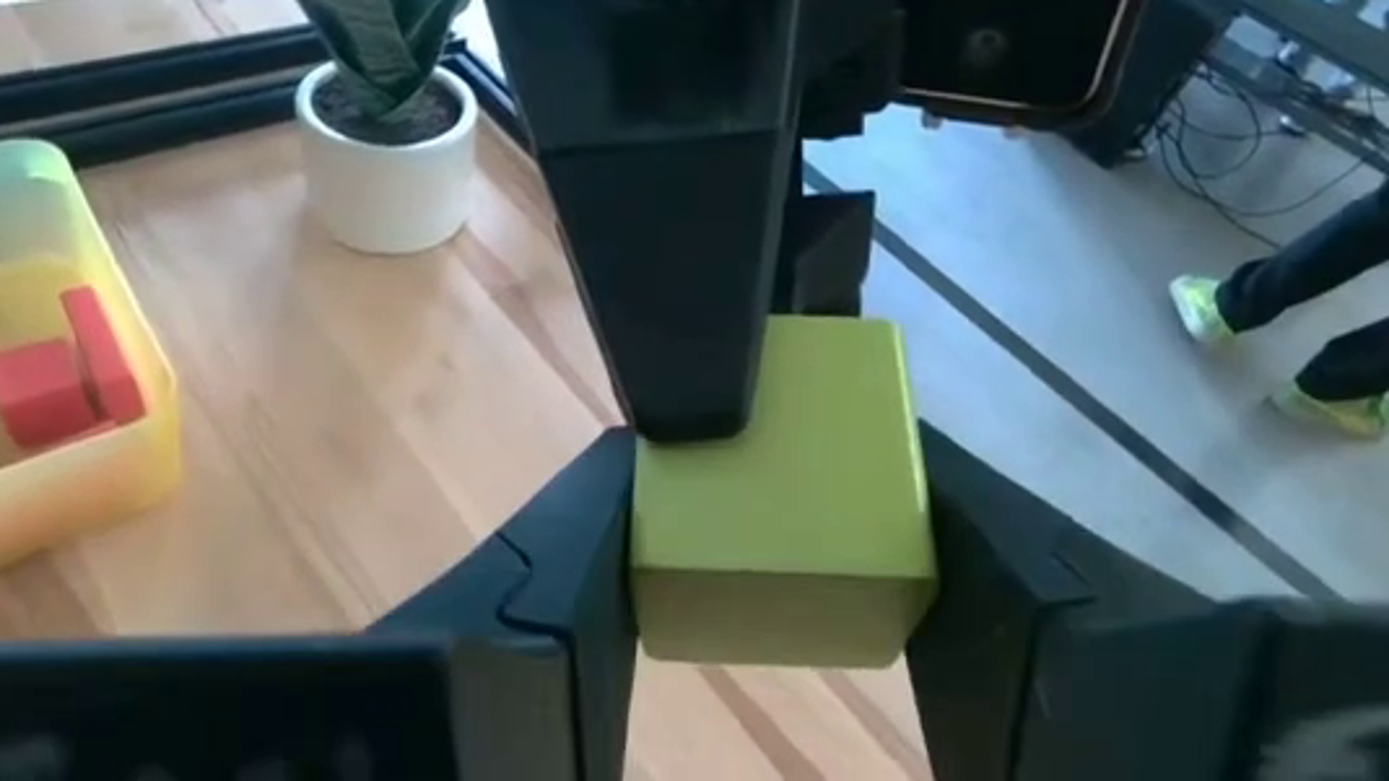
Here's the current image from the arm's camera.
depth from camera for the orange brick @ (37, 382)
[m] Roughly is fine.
0.35 m
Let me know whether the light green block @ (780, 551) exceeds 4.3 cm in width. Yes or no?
No
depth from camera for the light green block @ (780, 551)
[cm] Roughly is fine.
8 cm
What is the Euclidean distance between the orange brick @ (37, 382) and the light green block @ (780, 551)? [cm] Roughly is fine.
38 cm
